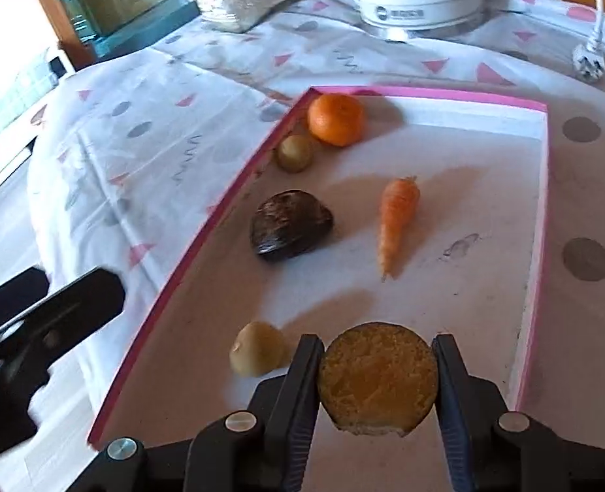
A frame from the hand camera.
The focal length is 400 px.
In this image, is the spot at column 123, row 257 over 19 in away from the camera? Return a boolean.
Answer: False
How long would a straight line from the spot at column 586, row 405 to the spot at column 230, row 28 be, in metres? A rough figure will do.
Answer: Just about 0.62 m.
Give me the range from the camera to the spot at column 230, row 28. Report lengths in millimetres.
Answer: Approximately 540 mm.
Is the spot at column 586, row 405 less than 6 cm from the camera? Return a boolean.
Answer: False
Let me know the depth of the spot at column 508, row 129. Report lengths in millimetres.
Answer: It's about 245 mm away.
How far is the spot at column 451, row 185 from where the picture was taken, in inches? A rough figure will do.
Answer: Looks like 9 in.
